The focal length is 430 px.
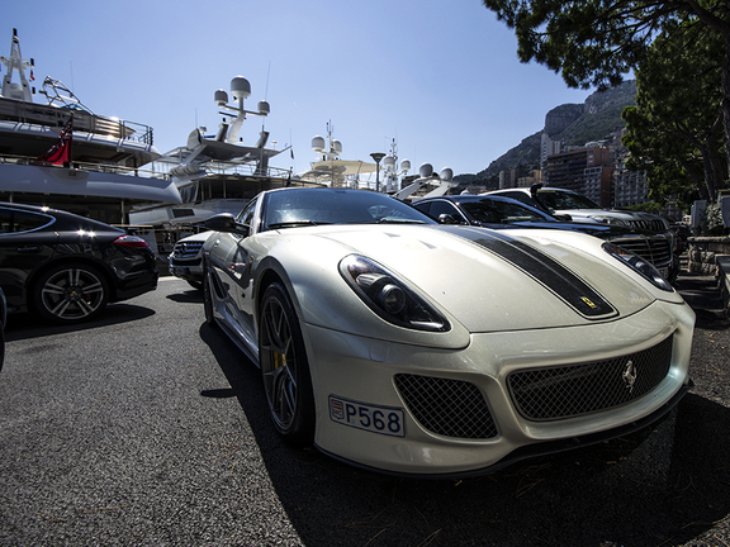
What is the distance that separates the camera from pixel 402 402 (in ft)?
4.37

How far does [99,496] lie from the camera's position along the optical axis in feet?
5.03

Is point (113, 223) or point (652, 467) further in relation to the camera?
point (113, 223)

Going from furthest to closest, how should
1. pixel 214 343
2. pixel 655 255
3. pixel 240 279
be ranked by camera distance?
pixel 655 255, pixel 214 343, pixel 240 279

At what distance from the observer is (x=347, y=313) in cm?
148

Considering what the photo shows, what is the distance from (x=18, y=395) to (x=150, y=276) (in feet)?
8.78

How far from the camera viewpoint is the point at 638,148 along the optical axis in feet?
83.7

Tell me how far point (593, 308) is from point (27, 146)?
21.5 m

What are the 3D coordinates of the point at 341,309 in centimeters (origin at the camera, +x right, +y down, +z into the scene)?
(-8, 13, 150)

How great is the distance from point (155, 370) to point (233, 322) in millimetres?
642

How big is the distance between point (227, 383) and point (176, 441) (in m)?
0.74

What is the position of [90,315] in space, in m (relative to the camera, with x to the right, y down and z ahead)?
(-2.98, 0.46, 4.65)

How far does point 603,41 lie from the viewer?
10576 mm

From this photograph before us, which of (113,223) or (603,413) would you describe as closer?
(603,413)

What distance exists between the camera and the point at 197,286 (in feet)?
22.7

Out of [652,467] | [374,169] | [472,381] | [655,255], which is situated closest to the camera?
[472,381]

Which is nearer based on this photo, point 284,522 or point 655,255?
point 284,522

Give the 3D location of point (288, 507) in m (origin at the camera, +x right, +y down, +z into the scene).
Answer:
(-0.26, 0.79, 1.45)

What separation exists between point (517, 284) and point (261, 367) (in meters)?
1.28

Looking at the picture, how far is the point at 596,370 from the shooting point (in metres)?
1.40

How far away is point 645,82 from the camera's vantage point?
17.4 meters

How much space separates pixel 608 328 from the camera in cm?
151

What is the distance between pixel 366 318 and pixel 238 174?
82.5ft
